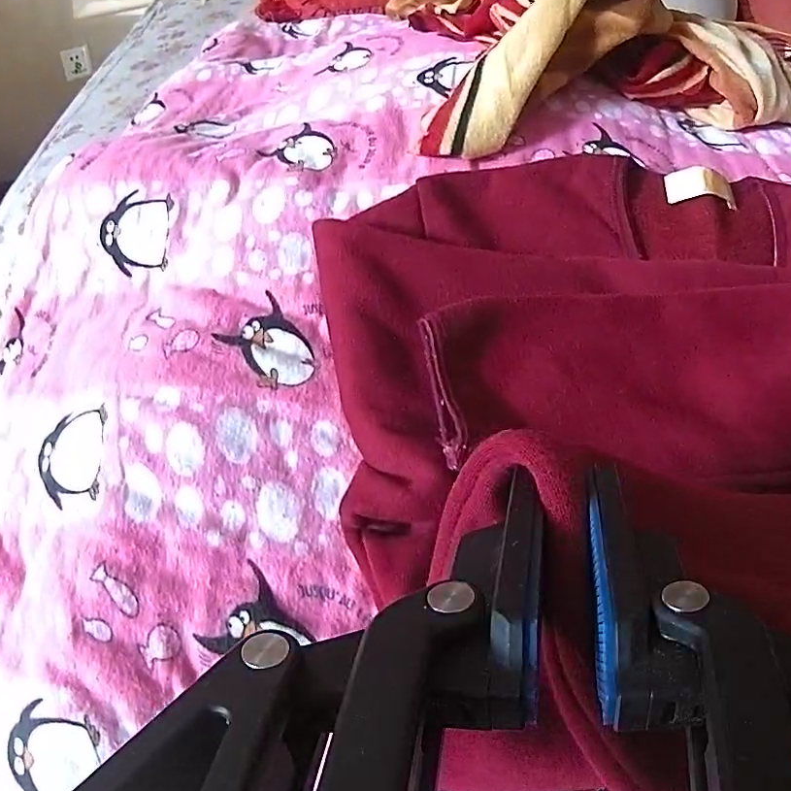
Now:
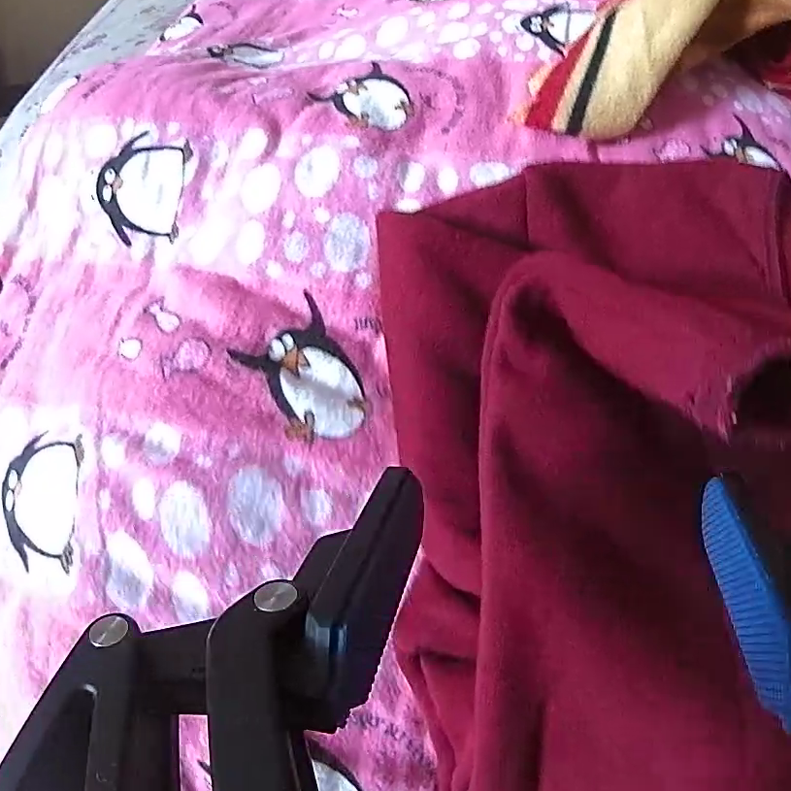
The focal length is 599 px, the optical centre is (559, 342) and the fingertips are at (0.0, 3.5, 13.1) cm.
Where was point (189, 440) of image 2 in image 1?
[186, 394]
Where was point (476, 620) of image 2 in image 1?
[402, 493]
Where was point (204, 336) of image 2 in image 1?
[194, 327]
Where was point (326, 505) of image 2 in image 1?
[288, 431]
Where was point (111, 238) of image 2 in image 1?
[114, 272]
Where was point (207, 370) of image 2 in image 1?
[197, 348]
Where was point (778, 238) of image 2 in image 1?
[628, 207]
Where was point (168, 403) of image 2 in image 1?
[169, 372]
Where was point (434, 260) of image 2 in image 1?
[356, 252]
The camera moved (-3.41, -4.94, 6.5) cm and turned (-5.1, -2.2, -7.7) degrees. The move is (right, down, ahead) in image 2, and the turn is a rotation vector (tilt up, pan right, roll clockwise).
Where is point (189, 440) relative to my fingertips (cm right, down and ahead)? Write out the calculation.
Match in image 1: (186, 394)
Lens distortion: too large to triangulate
Depth ≈ 16.3 cm
Right of the camera ≈ -11.8 cm
Down from the camera ≈ 3.1 cm
From the fingertips = (right, down, depth) − fingertips = (-11.8, 3.1, 16.3) − (0.0, 3.5, 13.1) = (-11.8, -0.4, 3.2) cm
Between the fingers? no
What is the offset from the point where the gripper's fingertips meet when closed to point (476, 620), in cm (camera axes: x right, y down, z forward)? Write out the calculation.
Match in image 1: (402, 493)
Lens distortion: too large to triangulate
Depth ≈ 15.1 cm
Right of the camera ≈ -2.3 cm
Down from the camera ≈ 7.7 cm
From the fingertips = (right, down, depth) − fingertips = (-2.3, 7.7, 15.1) − (0.0, 3.5, 13.1) = (-2.3, 4.2, 2.0) cm
Between the fingers? no
